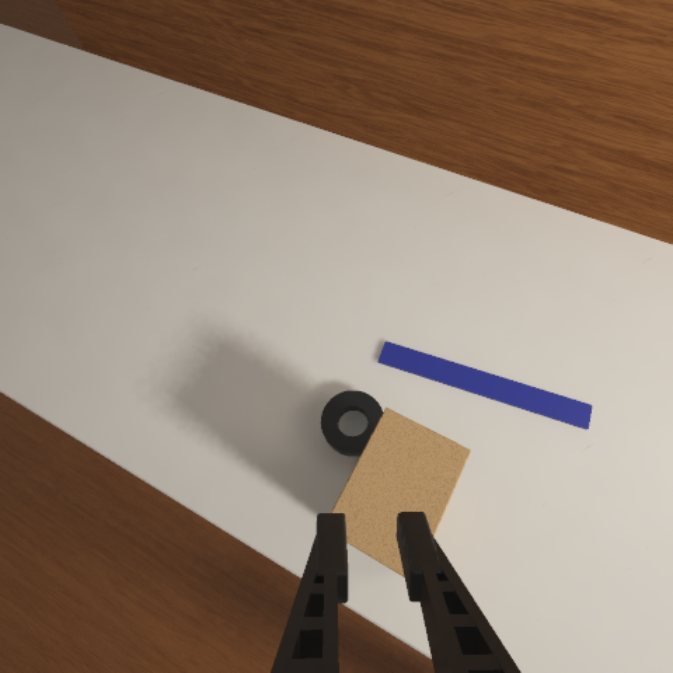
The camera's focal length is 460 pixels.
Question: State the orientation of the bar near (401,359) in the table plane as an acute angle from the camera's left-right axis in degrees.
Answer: approx. 21 degrees

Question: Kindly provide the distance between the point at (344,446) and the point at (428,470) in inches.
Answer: approx. 6.0 in

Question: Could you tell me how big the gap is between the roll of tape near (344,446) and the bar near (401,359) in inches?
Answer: approx. 1.7 in

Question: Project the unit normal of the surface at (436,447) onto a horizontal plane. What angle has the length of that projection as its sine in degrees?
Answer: approx. 0 degrees

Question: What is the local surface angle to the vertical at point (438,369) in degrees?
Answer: approx. 90 degrees

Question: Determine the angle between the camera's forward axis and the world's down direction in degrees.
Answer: approx. 25 degrees

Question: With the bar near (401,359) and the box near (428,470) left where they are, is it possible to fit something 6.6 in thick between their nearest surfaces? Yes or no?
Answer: no

